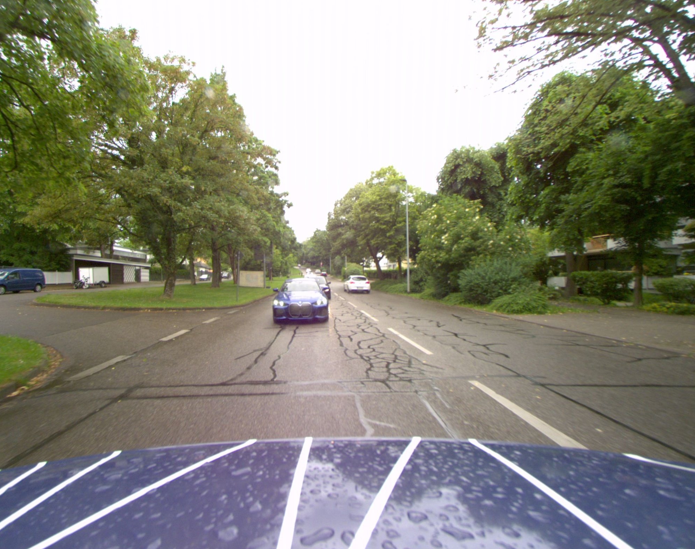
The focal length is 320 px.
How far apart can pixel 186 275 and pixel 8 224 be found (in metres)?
42.2

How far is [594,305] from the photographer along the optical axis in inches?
628

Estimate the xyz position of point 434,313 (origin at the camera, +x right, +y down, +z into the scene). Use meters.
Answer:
(3.49, 1.63, 13.78)

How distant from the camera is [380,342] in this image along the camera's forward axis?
25.7 feet

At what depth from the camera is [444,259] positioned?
16.9 m

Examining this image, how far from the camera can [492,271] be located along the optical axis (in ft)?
49.1

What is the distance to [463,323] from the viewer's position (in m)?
11.0

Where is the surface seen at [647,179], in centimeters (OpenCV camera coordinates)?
(1028, -328, 1255)

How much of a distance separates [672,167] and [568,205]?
457cm

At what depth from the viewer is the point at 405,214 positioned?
28.0 metres

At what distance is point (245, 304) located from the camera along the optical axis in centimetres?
1733

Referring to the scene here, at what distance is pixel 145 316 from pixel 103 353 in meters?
6.08

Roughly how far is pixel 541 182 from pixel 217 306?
1821 centimetres

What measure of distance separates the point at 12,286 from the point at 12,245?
10.4 metres

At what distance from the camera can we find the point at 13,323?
9099 mm

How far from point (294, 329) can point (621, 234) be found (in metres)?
13.3

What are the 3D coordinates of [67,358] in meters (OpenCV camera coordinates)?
(-6.12, 1.83, 6.22)

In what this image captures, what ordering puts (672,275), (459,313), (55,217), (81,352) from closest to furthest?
(81,352)
(459,313)
(55,217)
(672,275)

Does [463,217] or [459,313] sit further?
[463,217]

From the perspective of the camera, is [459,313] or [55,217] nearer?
[459,313]

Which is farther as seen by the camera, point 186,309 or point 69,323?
point 186,309

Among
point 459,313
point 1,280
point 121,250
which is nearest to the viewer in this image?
point 459,313

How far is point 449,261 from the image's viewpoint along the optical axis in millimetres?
16982
